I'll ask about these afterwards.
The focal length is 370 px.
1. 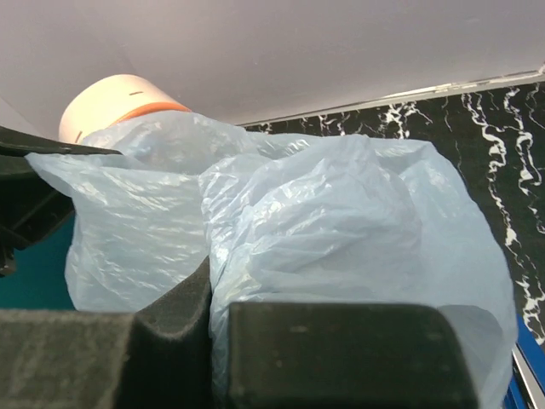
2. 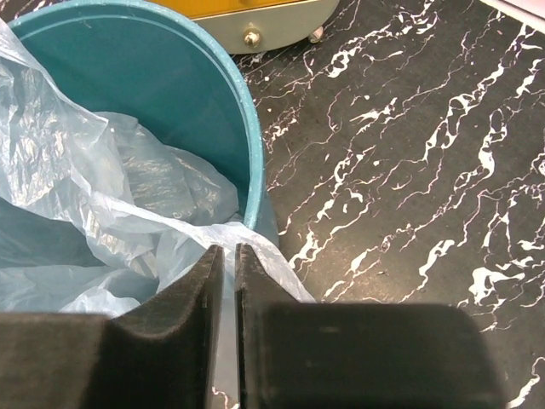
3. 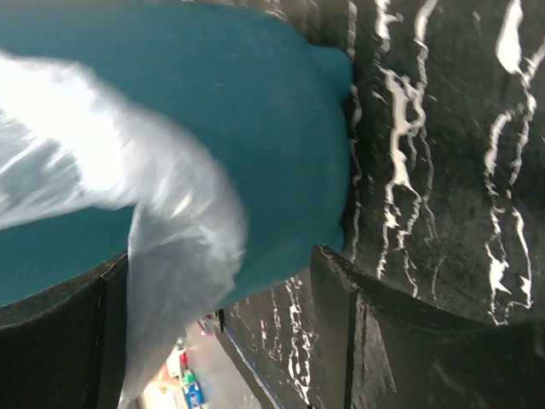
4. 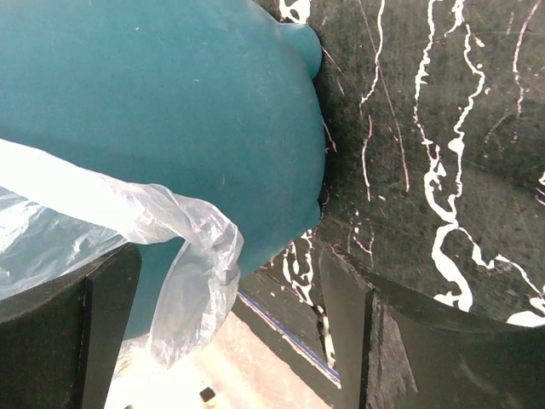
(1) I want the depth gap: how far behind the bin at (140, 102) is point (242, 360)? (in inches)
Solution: Point (242, 360) sits 16.4 inches further back.
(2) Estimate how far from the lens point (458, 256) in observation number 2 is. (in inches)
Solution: Point (458, 256) in observation number 2 sits about 16.5 inches away.
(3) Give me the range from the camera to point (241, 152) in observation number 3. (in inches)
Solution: It's 7.0 inches away.
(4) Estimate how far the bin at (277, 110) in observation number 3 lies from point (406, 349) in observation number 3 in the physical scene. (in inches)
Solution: Best guess: 5.9 inches.
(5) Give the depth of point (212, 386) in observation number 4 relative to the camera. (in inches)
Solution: It's about 32.7 inches away.
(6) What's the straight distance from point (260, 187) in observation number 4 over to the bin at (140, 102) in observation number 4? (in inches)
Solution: It comes to 2.9 inches.
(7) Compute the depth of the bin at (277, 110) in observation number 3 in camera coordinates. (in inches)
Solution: Roughly 7.6 inches.
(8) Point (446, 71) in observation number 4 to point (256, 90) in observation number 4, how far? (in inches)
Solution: 3.5 inches or so.
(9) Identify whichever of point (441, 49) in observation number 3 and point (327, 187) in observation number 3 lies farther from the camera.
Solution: Point (327, 187) in observation number 3 is deeper.
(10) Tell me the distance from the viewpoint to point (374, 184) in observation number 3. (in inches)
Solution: 9.2 inches.
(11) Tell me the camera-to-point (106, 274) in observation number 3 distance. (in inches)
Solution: Maybe 4.2 inches.
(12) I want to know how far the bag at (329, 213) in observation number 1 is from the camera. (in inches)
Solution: 4.1 inches, roughly.
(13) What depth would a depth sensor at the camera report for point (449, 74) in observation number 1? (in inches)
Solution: Point (449, 74) in observation number 1 sits about 28.0 inches away.
